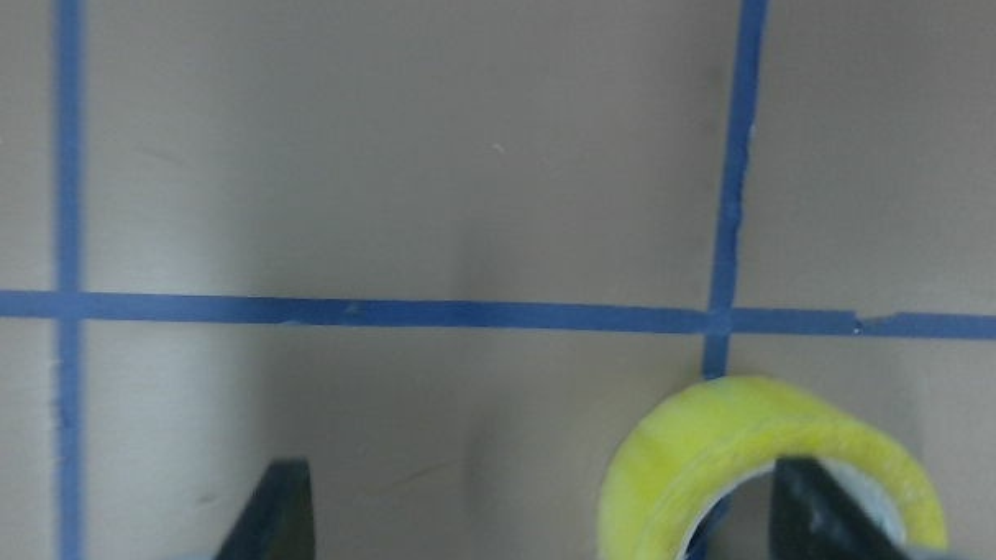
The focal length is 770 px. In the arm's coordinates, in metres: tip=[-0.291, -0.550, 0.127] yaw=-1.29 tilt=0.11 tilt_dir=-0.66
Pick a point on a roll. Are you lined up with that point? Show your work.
Roll: pixel (712, 437)
Where the gripper would land: (491, 353)
Error right in the image ≈ 0.072 m
Error up in the image ≈ -0.023 m
Image right, in the arm's axes = (cos(yaw), sin(yaw)) = (cos(-1.29), sin(-1.29)) = (0.277, -0.961)
Image up, in the arm's axes = (-sin(yaw), cos(yaw)) = (0.961, 0.277)
Move = error right × image right + error up × image up = 0.072 × (0.277, -0.961) + (-0.023) × (0.961, 0.277) = (-0.002, -0.076) m
New position = tip + move = (-0.291, -0.550) + (-0.002, -0.076) = (-0.293, -0.626) m
Distance to move = √((-0.002)² + (-0.076)²) = 0.076 m
Lined up (within 0.02 m)? 0.076 ≥ 0.02, so no
